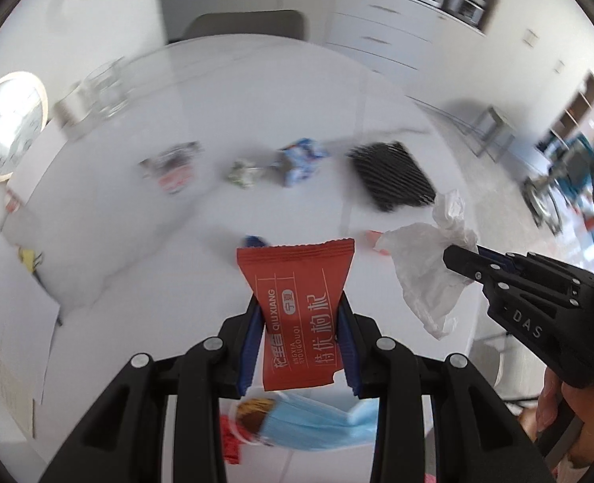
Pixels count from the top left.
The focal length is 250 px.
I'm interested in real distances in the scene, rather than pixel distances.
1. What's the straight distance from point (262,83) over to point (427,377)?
Best guess: 56.0 centimeters.
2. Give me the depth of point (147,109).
That's 40.3 centimeters.
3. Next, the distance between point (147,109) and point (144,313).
42.5 centimeters or so.
